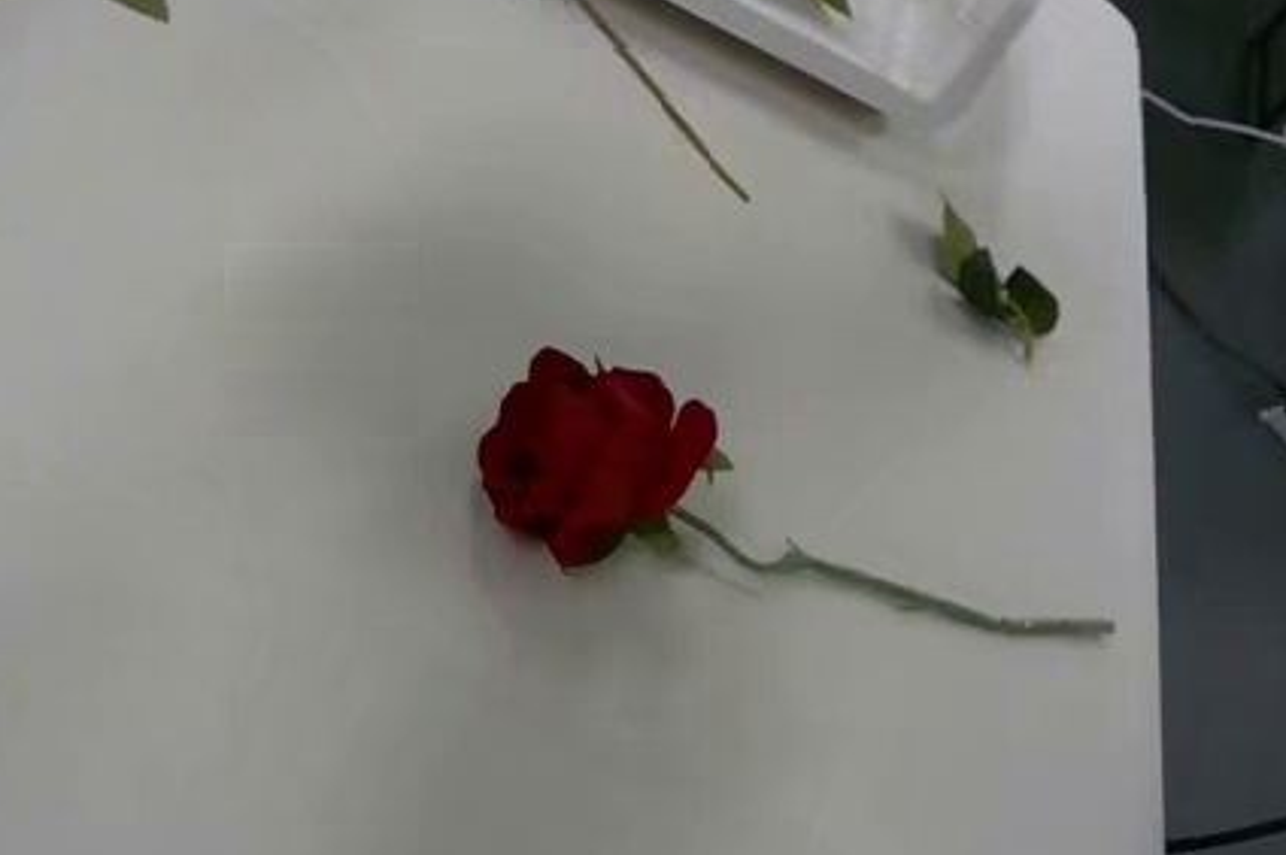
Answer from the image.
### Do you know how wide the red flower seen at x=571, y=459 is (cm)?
Close to 7.6 centimetres.

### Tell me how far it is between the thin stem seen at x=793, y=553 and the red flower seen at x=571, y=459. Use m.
I'd say 0.131 metres.

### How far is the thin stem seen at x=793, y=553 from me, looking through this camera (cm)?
Maybe 51.5 centimetres.

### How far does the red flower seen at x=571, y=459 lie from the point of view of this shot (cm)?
That's 43.7 centimetres.

